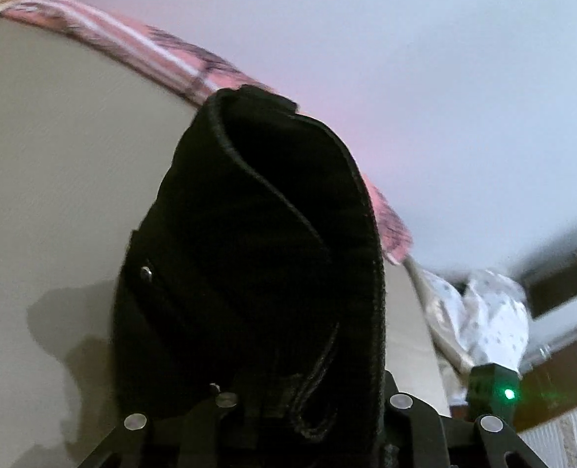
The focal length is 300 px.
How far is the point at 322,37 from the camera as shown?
518mm

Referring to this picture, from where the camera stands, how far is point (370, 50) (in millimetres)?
539

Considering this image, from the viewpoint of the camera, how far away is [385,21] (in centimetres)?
48.5

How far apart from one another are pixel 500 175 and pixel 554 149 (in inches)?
9.28

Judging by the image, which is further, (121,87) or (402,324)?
(402,324)

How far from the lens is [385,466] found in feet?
0.183

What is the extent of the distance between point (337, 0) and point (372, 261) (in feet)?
1.973

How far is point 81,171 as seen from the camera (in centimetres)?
25.1

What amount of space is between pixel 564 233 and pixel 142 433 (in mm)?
1647

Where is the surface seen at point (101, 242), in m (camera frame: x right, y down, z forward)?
(-0.171, 0.004, 0.240)

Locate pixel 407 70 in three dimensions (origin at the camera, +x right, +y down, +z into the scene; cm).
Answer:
(25.3, -37.2, 56.8)

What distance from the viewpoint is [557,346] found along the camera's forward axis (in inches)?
101.55

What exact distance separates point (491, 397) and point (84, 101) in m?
0.526

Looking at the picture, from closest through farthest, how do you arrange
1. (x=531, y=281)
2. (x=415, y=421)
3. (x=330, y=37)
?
(x=415, y=421)
(x=330, y=37)
(x=531, y=281)

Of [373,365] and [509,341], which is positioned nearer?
[373,365]

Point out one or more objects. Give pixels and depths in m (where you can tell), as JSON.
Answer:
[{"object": "white dotted cloth", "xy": [494, 319], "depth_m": 1.072}, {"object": "green light", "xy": [509, 394], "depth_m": 0.180}, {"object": "waistband", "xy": [262, 250]}]

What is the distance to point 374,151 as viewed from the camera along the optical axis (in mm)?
741

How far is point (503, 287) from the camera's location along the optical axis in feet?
3.865
